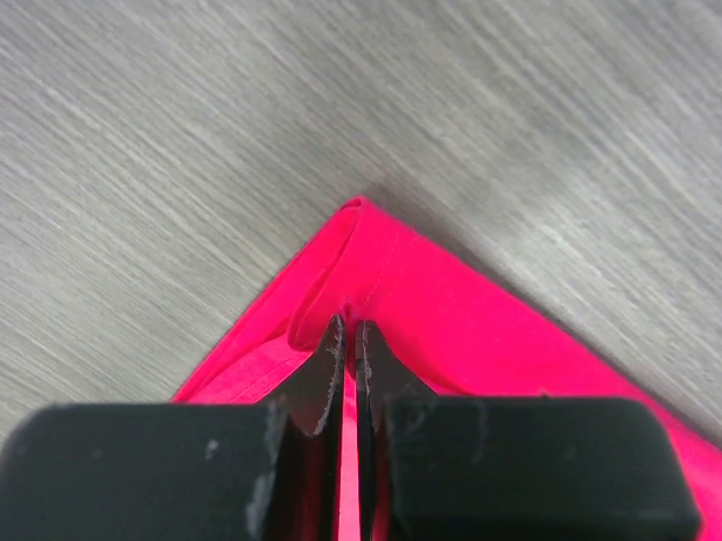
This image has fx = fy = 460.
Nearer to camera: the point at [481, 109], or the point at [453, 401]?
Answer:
The point at [453, 401].
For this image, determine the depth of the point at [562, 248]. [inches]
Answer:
Approximately 7.1 inches.
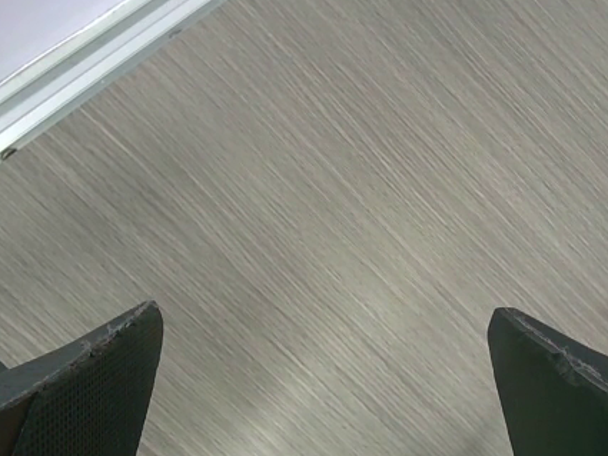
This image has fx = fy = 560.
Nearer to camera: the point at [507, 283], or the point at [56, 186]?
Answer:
The point at [56, 186].
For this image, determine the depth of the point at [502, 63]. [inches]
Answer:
Approximately 17.9 inches.
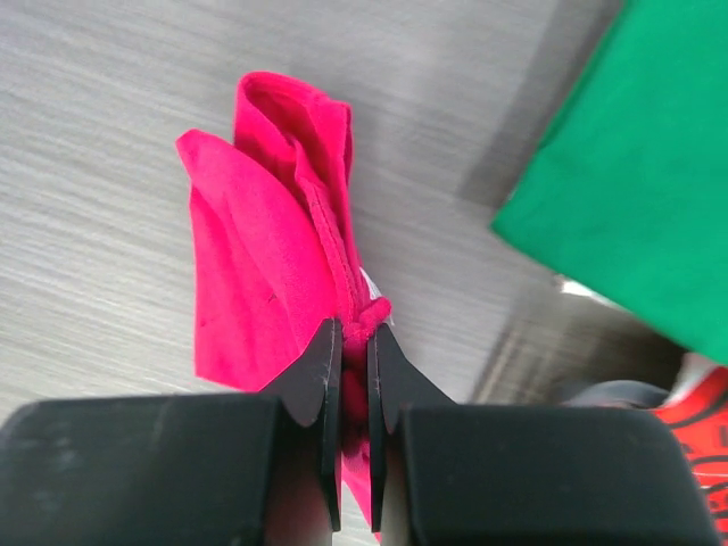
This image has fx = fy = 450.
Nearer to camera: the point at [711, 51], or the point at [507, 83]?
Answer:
The point at [711, 51].
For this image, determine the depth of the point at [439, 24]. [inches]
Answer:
Approximately 12.8 inches.
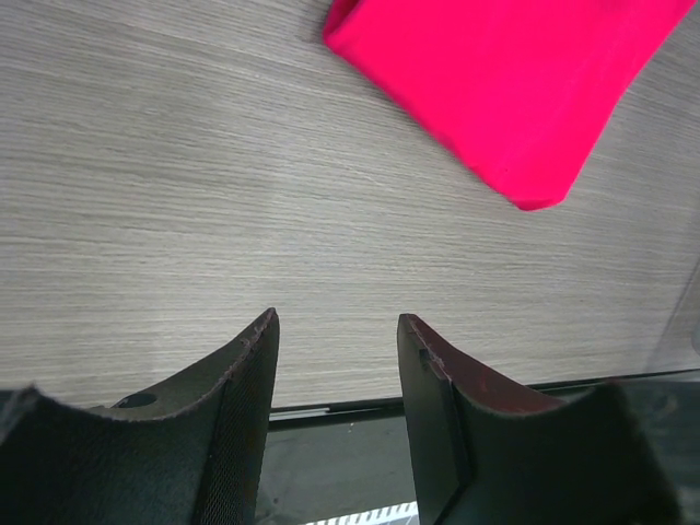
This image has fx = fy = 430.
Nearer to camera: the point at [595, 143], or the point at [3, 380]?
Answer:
The point at [3, 380].
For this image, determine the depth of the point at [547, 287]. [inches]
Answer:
Approximately 15.3 inches.
